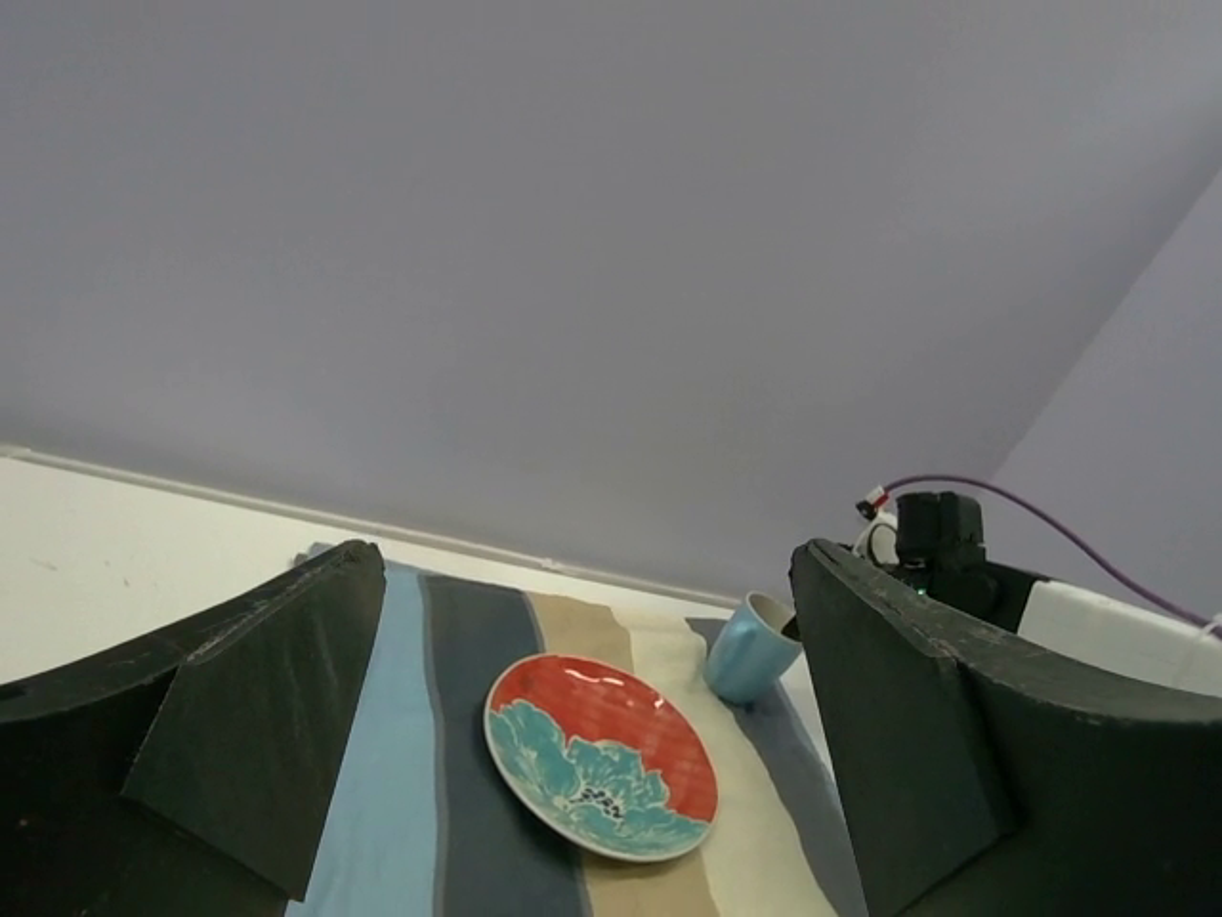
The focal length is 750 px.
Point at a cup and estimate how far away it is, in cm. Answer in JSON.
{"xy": [753, 654], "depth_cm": 80.1}
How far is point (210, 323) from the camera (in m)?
0.670
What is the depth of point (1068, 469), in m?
0.949
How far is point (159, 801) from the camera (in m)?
0.079
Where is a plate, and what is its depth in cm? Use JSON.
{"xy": [600, 755], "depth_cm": 64.6}
